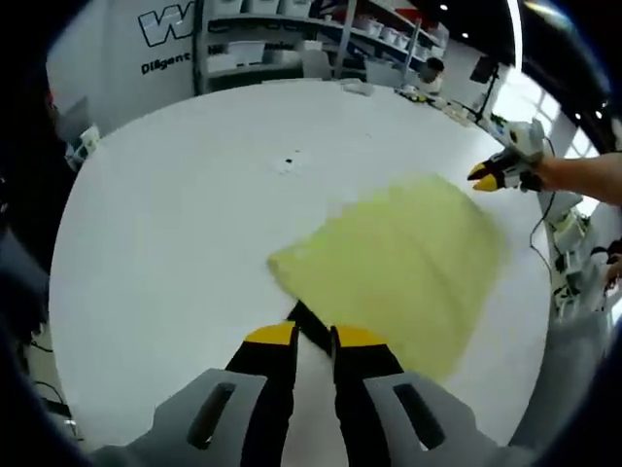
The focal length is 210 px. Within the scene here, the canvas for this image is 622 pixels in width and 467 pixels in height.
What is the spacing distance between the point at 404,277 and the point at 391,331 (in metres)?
0.06

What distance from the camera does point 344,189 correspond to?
0.28 metres

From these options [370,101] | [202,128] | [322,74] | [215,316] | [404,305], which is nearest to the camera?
[215,316]

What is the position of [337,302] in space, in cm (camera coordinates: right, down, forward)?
(2.1, 6.3, 18.0)

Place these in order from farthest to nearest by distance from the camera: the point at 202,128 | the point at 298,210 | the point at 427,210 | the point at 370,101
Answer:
the point at 370,101 > the point at 202,128 > the point at 427,210 > the point at 298,210

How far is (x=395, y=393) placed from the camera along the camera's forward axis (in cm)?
4.8

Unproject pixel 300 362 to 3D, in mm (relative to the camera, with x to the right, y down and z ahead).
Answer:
(-12, 106, 145)

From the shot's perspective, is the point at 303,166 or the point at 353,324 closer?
the point at 353,324

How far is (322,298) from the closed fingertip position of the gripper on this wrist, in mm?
57

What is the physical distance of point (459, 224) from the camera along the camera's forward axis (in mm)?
277

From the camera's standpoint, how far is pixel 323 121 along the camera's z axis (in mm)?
441

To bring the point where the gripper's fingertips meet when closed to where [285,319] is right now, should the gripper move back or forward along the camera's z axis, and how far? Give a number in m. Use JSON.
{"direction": "forward", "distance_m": 0.042}

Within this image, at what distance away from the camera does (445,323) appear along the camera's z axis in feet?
0.58

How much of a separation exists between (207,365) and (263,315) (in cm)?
7.0

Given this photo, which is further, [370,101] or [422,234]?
[370,101]

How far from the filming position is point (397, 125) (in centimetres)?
52.3

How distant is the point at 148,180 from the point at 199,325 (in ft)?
0.86

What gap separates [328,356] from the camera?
151 millimetres

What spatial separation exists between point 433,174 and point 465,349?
33.7cm

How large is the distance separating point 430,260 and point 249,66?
2002 mm

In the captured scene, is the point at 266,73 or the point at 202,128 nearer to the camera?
the point at 202,128

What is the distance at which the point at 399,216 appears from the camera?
0.866ft

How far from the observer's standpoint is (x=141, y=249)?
0.589 feet

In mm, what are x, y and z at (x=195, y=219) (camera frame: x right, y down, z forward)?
(-143, -16, 219)

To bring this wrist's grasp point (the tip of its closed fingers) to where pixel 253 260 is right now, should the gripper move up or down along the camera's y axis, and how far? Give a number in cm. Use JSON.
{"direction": "up", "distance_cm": 2.3}

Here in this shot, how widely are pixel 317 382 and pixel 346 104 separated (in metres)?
0.70

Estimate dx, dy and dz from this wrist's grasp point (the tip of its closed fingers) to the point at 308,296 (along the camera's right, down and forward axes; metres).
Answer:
(-0.003, 0.007, 0.056)
